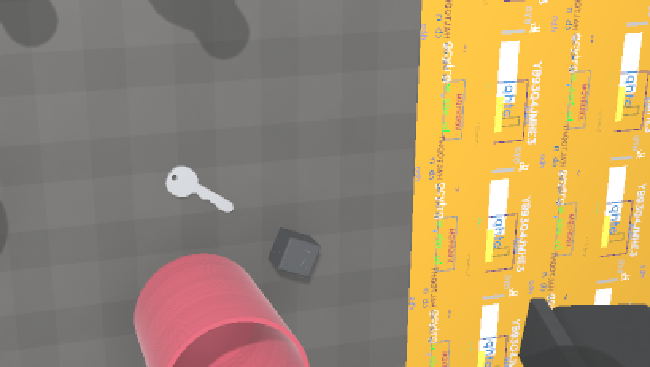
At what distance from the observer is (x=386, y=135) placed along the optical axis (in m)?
0.556

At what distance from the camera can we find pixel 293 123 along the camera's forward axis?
20.71 inches

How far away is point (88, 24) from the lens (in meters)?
0.457

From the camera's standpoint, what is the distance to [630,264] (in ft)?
6.021

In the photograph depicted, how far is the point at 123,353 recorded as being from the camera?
52.5 centimetres

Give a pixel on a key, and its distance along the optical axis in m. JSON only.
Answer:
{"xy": [191, 186], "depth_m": 0.508}

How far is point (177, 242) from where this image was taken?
1.698ft

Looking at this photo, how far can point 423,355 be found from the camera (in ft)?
5.574

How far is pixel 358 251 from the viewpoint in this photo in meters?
0.573

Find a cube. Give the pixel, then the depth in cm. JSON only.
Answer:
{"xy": [294, 253], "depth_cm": 52.6}
